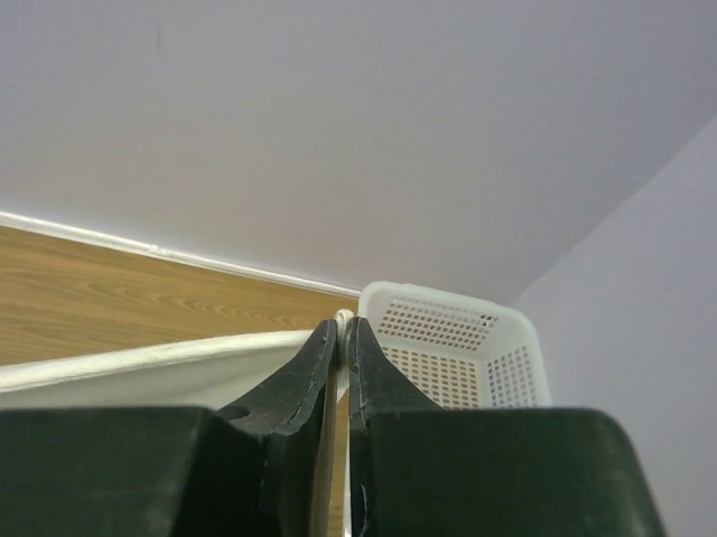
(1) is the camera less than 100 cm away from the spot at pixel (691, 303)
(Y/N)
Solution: Y
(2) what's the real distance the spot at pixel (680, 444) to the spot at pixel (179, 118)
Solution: 58.8 cm
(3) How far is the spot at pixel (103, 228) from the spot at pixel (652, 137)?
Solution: 68.8 cm
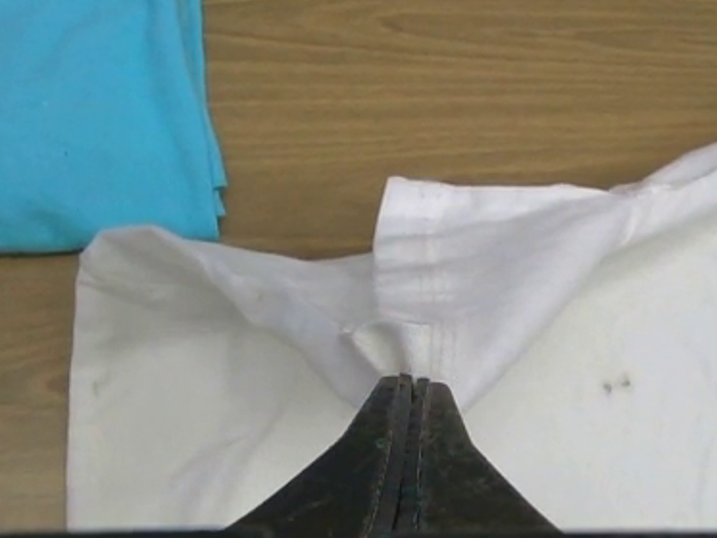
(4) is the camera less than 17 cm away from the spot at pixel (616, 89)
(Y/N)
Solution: N
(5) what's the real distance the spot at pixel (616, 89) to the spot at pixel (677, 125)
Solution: 4.1 cm
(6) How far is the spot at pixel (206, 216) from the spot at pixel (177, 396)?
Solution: 7.5 cm
